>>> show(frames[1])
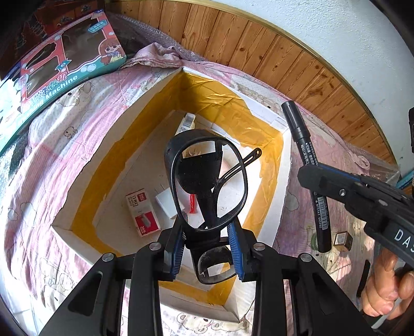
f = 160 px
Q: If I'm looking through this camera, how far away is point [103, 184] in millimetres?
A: 193 millimeters.
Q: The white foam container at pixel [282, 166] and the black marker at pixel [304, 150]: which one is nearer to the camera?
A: The black marker.
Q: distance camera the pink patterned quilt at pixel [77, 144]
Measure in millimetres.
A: 246 millimeters.
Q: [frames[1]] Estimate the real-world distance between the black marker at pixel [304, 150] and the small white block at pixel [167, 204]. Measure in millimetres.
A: 202 millimeters.
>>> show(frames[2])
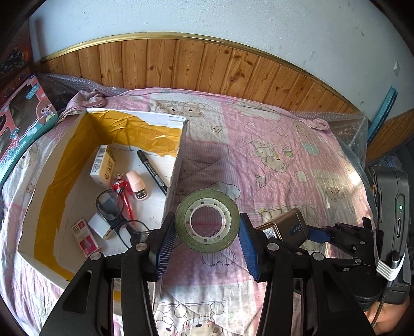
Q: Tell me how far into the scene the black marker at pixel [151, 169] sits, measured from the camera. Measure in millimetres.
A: 319 millimeters.
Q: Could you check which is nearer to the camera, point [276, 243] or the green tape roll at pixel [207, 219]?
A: Point [276, 243].
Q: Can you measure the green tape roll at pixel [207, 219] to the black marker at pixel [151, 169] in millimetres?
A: 155 millimeters.
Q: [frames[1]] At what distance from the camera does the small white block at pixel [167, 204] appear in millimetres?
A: 238 millimeters.
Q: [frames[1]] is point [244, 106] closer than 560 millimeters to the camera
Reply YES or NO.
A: YES.
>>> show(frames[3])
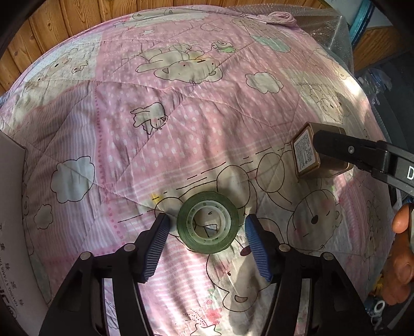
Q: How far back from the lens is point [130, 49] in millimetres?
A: 170 millimeters.
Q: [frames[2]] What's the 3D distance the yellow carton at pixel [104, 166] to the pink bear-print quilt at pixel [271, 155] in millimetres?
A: 435 millimeters.
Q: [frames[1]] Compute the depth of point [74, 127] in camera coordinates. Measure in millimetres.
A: 250 millimeters.
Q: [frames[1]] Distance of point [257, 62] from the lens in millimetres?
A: 407 millimeters.
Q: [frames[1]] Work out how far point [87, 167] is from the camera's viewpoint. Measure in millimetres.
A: 137 millimeters.
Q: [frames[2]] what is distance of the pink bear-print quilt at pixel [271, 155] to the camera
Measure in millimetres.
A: 442 millimeters.
